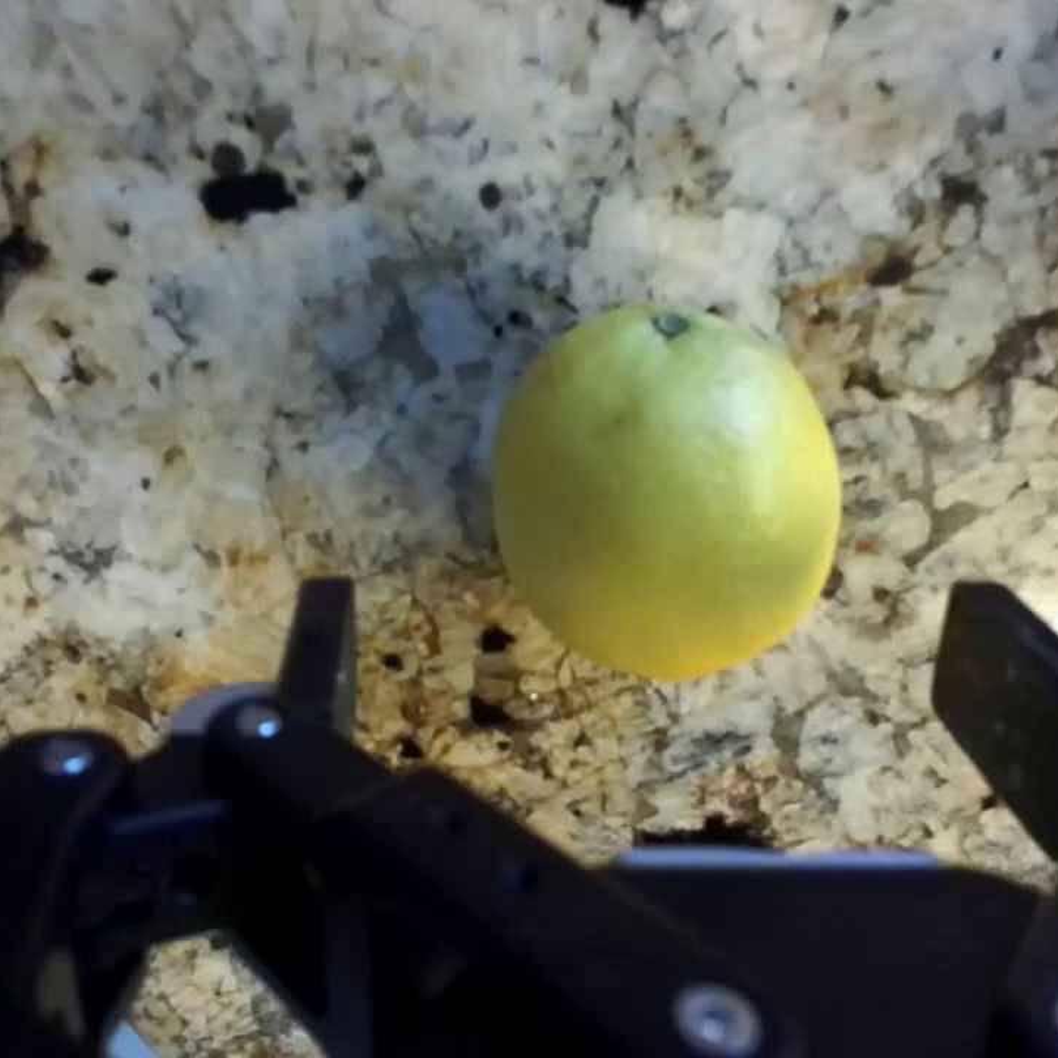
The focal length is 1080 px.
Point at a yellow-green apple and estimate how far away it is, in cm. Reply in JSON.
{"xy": [666, 492], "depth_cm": 16.0}
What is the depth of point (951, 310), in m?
0.20
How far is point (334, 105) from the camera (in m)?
0.20
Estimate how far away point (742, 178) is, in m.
0.20
